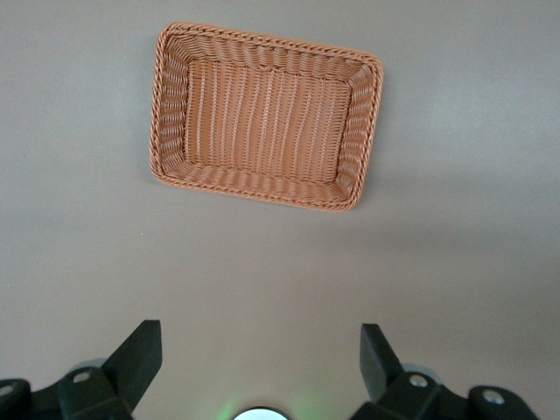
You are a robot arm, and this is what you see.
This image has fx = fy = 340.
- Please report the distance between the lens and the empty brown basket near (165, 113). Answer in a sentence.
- In camera coordinates, the empty brown basket near (165, 113) has a depth of 0.542m.
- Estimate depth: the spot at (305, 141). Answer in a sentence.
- The depth of the spot at (305, 141) is 0.585m.
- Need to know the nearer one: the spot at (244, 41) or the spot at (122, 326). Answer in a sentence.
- Of the spot at (244, 41) and the spot at (122, 326), the one in front from the camera's view is the spot at (244, 41).
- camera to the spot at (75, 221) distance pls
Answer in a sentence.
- The range from the camera to the spot at (75, 221) is 0.625m.
